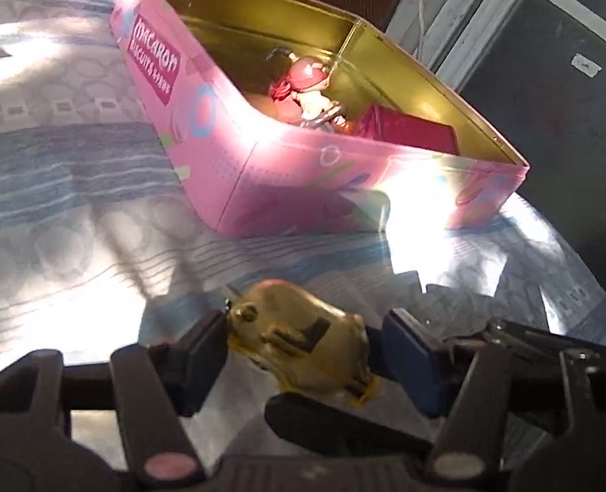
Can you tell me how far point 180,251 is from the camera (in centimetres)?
23.5

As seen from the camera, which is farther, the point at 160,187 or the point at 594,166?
the point at 594,166

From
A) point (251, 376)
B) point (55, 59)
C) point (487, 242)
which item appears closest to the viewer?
point (251, 376)

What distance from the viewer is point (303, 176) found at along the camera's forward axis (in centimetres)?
25.5

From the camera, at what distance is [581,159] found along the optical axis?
1.869 ft

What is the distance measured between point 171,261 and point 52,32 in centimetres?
26.0

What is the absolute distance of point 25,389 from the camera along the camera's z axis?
0.081 metres

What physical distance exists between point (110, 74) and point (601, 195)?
0.591m

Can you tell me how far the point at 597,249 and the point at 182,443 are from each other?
653 mm

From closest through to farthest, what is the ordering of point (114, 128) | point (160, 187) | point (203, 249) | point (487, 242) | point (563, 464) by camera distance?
point (563, 464), point (203, 249), point (160, 187), point (114, 128), point (487, 242)

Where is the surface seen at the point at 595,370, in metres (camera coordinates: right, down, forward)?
(0.059, 0.026, 0.083)

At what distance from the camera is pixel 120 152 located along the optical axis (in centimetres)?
27.0

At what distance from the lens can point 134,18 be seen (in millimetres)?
344

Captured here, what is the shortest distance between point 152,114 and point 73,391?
0.855ft

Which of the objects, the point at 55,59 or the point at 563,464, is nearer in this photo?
the point at 563,464

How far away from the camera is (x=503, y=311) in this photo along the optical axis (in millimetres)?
339

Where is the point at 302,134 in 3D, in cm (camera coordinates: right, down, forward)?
(0.0, -5.4, 23.3)

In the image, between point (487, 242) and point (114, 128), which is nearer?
point (114, 128)

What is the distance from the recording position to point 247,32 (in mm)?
514

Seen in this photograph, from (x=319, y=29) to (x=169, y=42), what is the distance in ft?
1.038

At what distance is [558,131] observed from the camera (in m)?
0.585

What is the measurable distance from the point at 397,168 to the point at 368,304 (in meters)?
0.084

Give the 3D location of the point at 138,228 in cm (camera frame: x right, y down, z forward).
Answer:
(-8.1, -0.8, 23.1)
